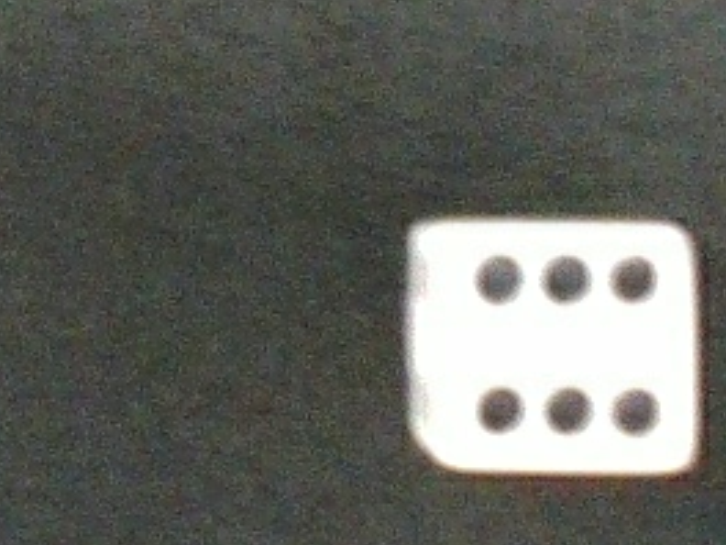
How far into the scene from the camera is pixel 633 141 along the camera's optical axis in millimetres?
123

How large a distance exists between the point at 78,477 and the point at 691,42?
0.06 m

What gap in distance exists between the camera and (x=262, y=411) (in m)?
0.12

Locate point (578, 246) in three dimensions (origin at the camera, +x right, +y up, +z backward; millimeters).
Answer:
(14, 2, -107)

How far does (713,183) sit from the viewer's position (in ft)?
0.41

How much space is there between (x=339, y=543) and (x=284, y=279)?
0.065 ft

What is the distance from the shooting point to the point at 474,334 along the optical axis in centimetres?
10.6

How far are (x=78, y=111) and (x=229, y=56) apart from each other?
0.01 metres

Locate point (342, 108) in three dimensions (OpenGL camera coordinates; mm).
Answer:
(-1, 12, -122)

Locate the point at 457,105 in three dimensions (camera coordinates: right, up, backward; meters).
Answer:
(0.007, 0.012, -0.122)

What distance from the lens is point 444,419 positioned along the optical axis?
0.11 metres

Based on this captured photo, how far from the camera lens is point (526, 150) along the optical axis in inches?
4.83

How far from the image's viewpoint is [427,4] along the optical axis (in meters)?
0.12

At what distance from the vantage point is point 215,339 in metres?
0.12

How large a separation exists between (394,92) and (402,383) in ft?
0.07

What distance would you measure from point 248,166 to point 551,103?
2.2cm

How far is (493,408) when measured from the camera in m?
0.11
